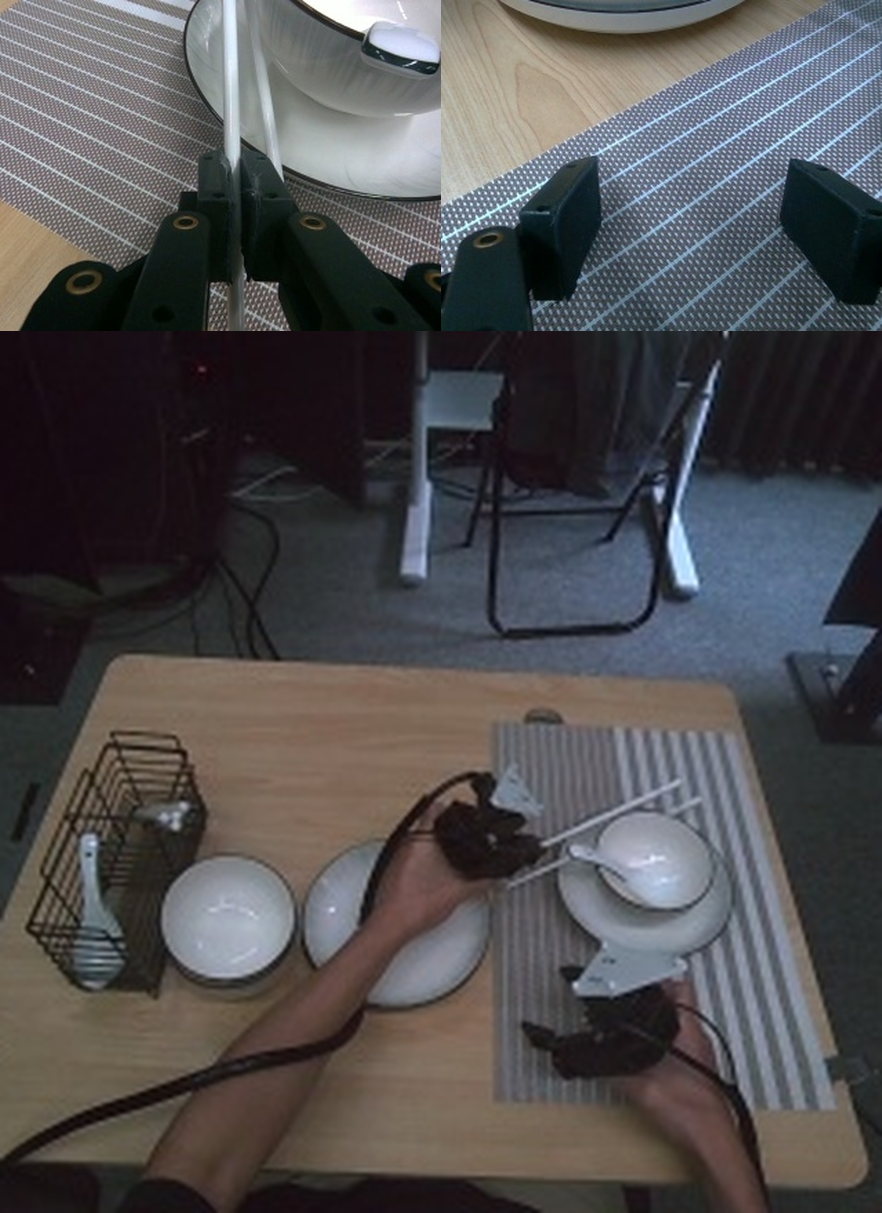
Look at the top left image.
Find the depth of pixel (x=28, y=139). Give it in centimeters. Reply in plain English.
The estimated depth of pixel (x=28, y=139) from the camera is 15.9 centimeters.
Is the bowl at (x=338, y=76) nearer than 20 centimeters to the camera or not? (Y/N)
Y
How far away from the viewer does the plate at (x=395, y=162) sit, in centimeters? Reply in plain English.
In this image, the depth of the plate at (x=395, y=162) is roughly 15.2 centimeters.
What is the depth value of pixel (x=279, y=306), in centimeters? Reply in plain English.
The z-distance from the camera to pixel (x=279, y=306) is 12.5 centimeters.
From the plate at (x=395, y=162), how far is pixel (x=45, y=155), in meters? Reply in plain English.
Straight-line distance, the plate at (x=395, y=162) to pixel (x=45, y=155): 0.179 meters.
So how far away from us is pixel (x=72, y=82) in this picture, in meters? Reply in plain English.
Pixel (x=72, y=82) has a depth from the camera of 0.180 meters.
